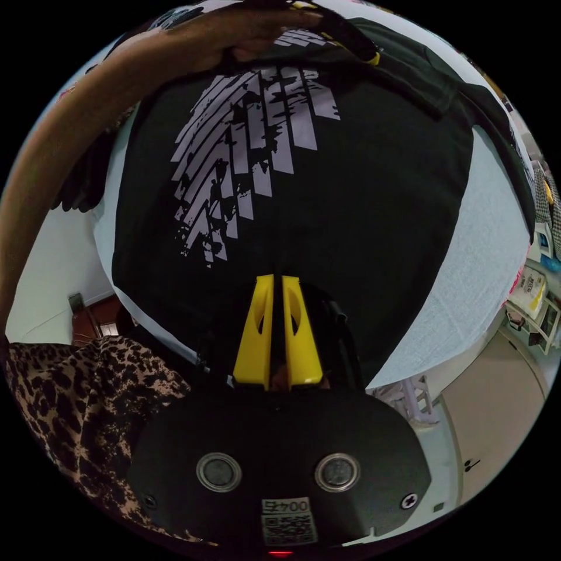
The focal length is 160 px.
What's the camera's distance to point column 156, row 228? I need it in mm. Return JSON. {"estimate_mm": 207}
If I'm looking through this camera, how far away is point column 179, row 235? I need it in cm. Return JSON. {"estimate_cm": 19.8}
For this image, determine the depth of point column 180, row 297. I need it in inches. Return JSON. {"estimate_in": 9.2}
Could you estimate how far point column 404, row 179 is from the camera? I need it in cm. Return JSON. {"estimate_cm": 11.0}
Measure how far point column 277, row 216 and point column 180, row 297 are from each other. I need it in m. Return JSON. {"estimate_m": 0.197}
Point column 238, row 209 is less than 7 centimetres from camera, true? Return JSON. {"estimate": false}
